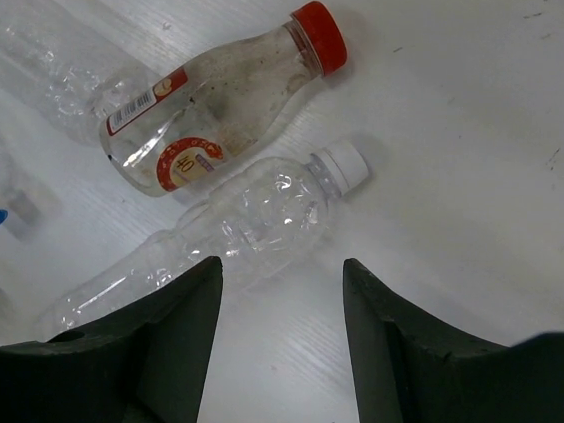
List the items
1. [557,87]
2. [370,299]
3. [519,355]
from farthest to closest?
[557,87] > [370,299] > [519,355]

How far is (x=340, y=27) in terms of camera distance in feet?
0.817

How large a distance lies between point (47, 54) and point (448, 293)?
0.323 m

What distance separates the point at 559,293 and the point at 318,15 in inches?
8.84

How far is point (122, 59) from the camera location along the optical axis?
0.275 m

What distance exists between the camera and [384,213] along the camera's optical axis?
0.834ft

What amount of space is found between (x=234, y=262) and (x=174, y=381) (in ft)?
0.589

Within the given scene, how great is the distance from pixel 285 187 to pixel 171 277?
105 millimetres

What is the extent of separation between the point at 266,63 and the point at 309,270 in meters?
0.134

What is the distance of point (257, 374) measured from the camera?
27.9 centimetres

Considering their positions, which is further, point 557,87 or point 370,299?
point 557,87

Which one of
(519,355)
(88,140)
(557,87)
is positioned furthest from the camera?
(88,140)

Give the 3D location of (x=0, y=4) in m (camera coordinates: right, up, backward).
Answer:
(-0.201, 0.148, -0.287)

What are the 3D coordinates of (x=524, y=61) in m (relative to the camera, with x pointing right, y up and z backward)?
(0.147, 0.091, -0.232)

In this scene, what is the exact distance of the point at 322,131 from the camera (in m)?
0.257

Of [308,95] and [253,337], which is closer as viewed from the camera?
[308,95]

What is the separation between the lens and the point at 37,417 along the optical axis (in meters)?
0.051

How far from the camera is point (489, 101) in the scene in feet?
0.779

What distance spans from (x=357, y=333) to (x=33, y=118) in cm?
28.8

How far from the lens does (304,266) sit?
0.266m

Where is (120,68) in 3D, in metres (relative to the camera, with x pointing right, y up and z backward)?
(-0.112, 0.099, -0.276)

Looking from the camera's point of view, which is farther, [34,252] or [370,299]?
[34,252]

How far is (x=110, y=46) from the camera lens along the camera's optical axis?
276 mm
